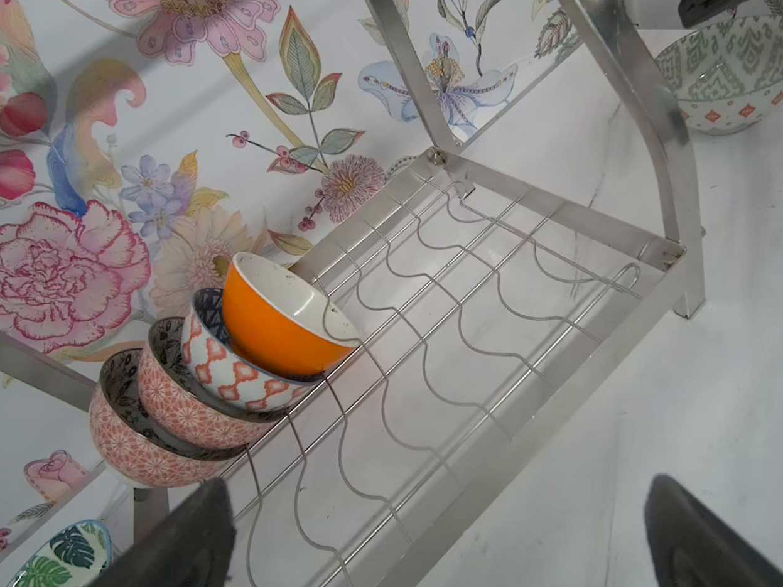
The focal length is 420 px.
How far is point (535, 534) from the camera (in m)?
0.24
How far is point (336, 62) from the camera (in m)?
0.49
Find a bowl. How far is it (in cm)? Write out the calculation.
Pixel: (292, 333)
Opposite edges: (224, 288), (341, 360)
Size in pixels = √((341 - 224)² + (360 - 288)²) = 137 px
True size ≈ 9.4 cm
Depth = focal length × true size / size in pixels = 420 × 9.4 / 137 = 28.8 cm
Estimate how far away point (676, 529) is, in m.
0.08
